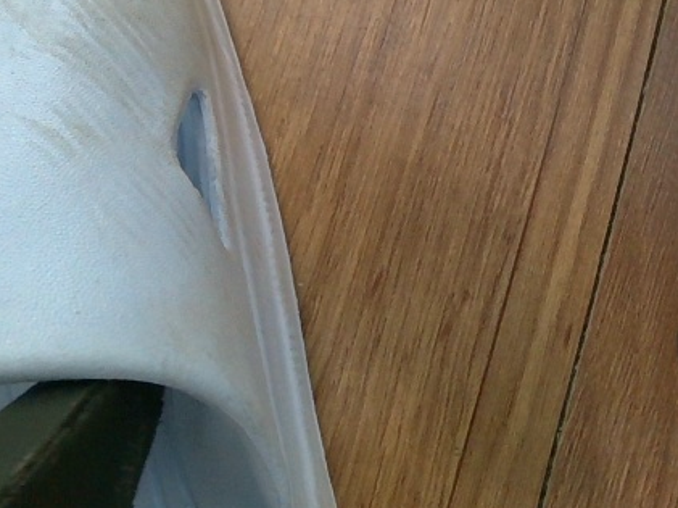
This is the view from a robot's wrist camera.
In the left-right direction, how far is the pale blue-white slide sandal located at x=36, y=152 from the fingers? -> Something like 5.2 centimeters to the left.
